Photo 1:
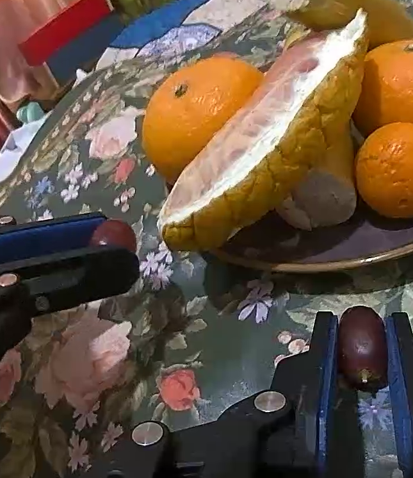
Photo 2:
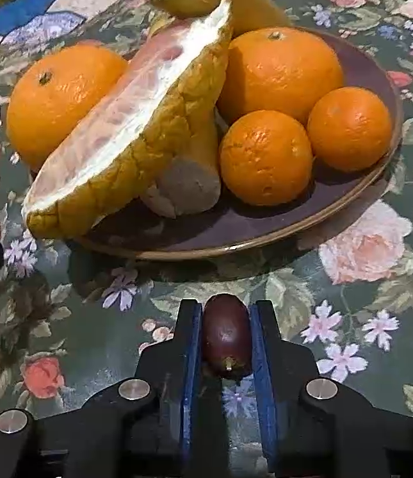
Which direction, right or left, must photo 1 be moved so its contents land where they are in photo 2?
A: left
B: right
A

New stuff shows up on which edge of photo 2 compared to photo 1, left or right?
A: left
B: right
B

